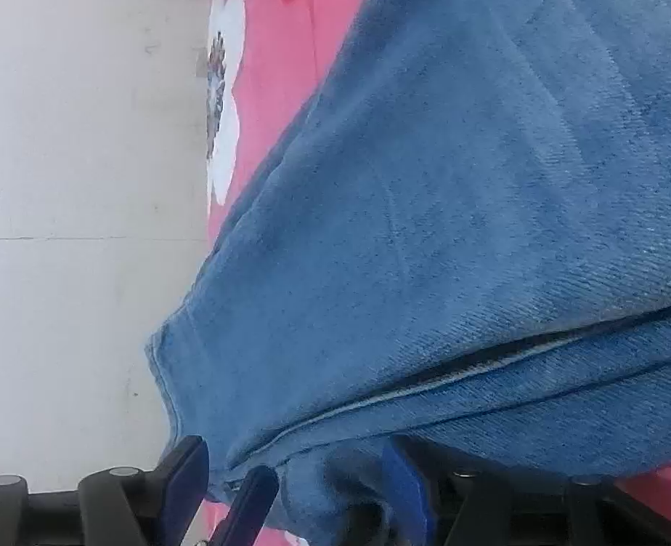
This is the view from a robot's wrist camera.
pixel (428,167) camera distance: 17.1 cm
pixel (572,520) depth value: 7.4 cm
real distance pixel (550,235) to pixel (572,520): 6.4 cm
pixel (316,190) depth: 23.2 cm
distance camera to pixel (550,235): 11.6 cm
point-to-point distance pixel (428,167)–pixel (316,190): 7.2 cm
